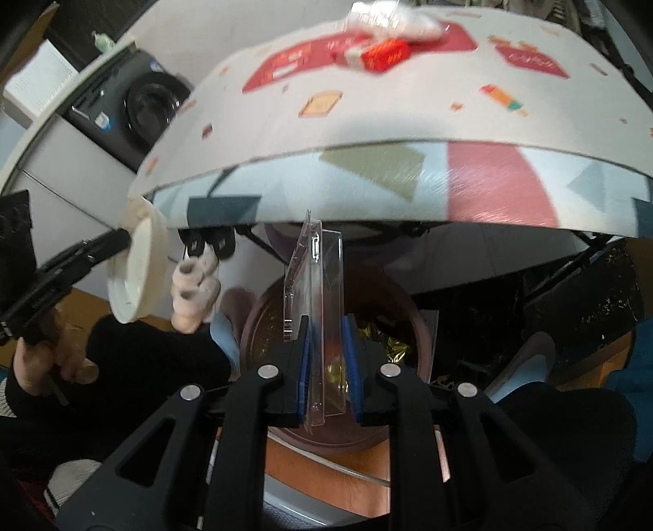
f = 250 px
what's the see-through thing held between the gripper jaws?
It's a clear plastic container.
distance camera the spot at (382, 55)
20.2 centimetres
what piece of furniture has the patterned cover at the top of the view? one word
Table
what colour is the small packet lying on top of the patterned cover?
The small packet is red.
